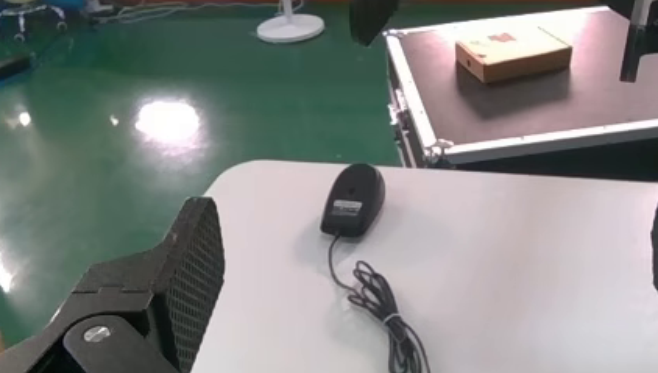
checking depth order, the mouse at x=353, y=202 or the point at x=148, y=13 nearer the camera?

The mouse at x=353, y=202.

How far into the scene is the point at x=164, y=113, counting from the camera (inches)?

112.3 in.

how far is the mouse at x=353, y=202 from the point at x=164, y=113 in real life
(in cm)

222.5 cm.

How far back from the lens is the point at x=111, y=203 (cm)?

233.3 cm.

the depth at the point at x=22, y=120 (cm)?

288.9 cm.

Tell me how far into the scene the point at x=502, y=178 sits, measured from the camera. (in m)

0.805 m.

